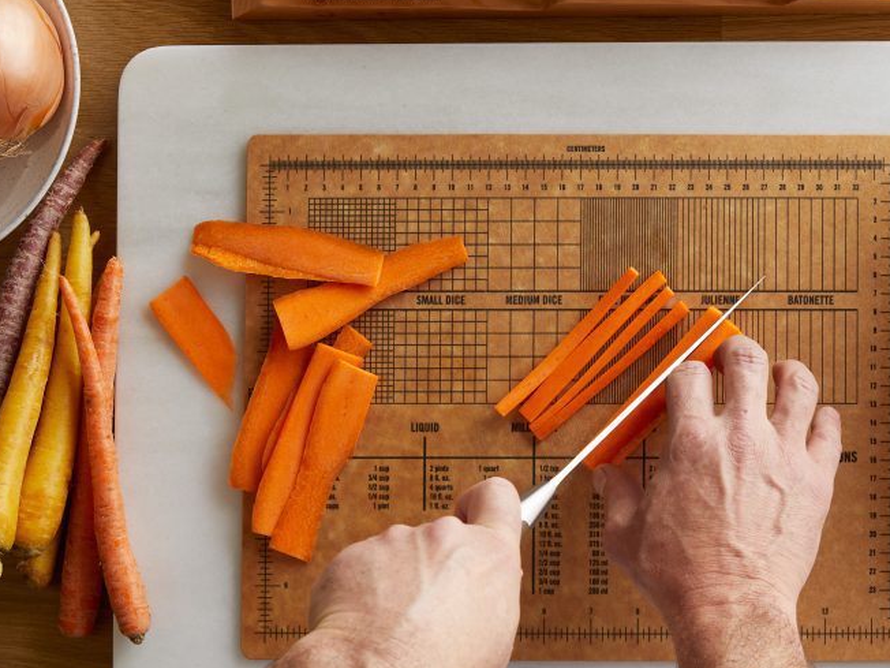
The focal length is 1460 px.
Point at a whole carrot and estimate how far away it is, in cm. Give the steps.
Position in the image: (108, 488)
Endpoints: (68, 282), (135, 642)
Apparent span = sqrt((135 - 68)**2 + (642 - 282)**2) = 366 px
Physical span ~ 20.2 cm
Depth = focal length * physical span / apparent span = 1460 * 20.2 / 366 = 80.6 cm
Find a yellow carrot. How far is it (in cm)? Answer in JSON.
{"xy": [12, 430], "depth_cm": 80.1}
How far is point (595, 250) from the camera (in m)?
0.833
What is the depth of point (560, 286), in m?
0.832
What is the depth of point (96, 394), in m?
0.802
